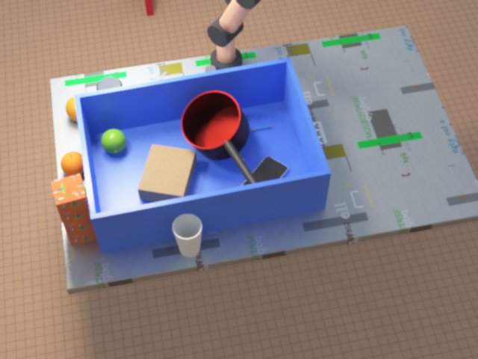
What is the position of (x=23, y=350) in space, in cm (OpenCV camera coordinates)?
(-69.7, 55.2, 248.4)

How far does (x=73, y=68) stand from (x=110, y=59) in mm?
154

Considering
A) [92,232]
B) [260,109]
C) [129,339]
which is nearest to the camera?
[92,232]

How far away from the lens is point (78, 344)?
2494 millimetres

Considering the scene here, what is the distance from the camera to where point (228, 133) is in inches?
84.59

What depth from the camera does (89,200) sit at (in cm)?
187.5

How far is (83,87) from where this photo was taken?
2302 mm

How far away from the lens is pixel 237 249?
6.527 ft

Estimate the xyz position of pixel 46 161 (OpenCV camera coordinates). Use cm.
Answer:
(-72.7, -6.9, 290.5)

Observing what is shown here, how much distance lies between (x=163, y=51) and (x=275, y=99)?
109.6 cm

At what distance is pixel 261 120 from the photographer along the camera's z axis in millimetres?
2225

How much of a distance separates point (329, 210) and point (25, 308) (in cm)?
113.8

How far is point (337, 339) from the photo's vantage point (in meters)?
2.497

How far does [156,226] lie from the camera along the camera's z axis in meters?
1.937

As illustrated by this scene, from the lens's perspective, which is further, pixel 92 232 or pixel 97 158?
pixel 97 158

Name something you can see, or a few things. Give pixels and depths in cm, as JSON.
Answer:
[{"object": "box", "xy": [166, 173], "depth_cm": 206.1}]

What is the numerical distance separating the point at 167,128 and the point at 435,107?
2.577 ft

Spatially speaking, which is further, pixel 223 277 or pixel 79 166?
pixel 223 277
